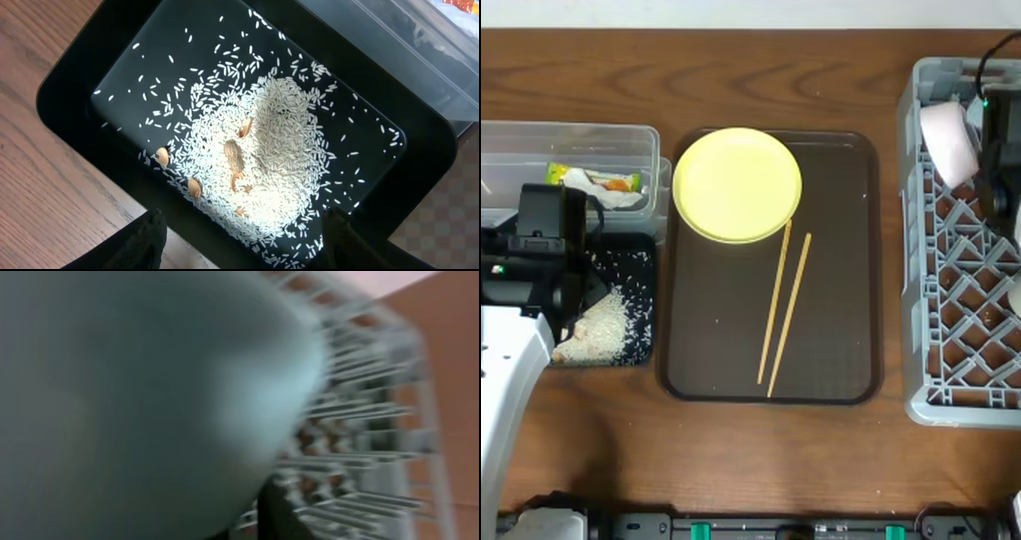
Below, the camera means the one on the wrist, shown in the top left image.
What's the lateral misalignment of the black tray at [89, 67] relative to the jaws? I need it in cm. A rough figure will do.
left: 13 centimeters

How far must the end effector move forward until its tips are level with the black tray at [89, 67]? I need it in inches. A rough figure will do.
around 5 inches

